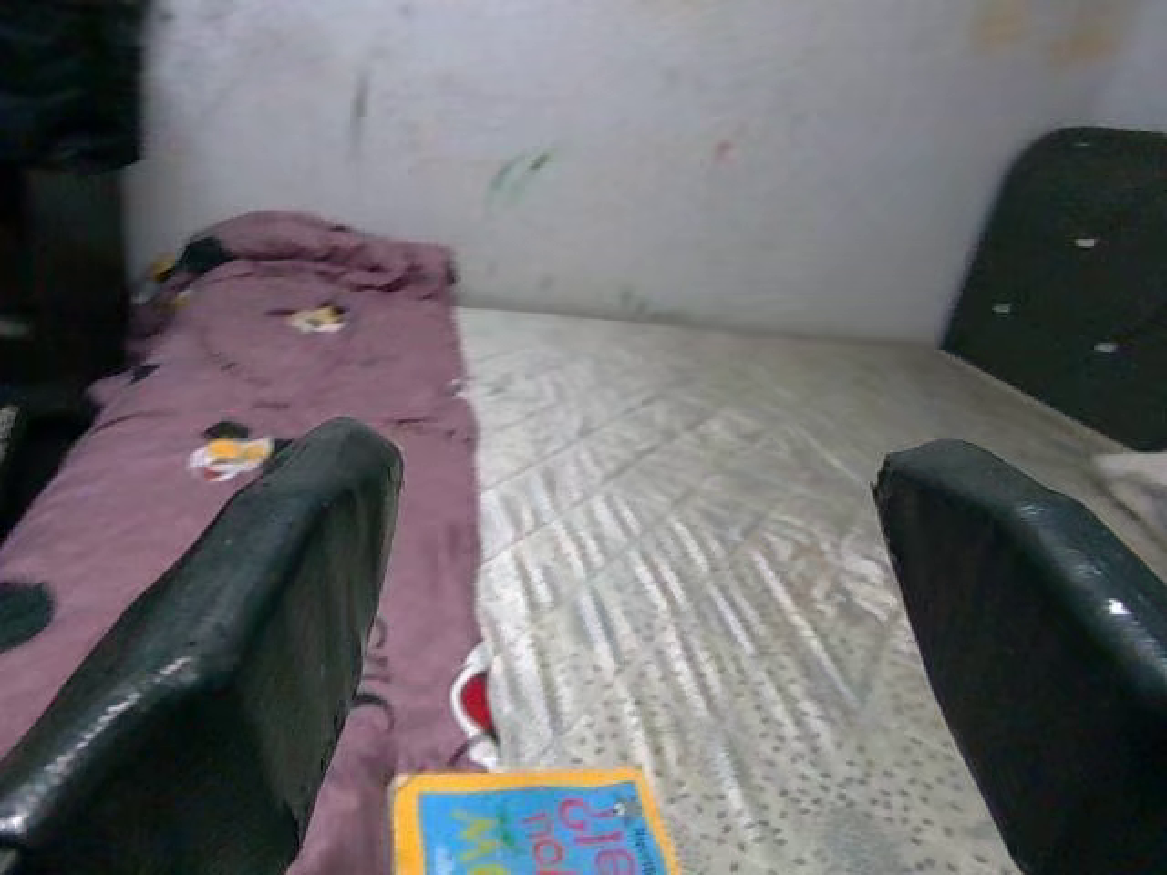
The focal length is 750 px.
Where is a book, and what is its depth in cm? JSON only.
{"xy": [531, 826], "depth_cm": 47.8}
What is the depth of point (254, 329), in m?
1.116
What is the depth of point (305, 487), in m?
0.074
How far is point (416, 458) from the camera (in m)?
0.869
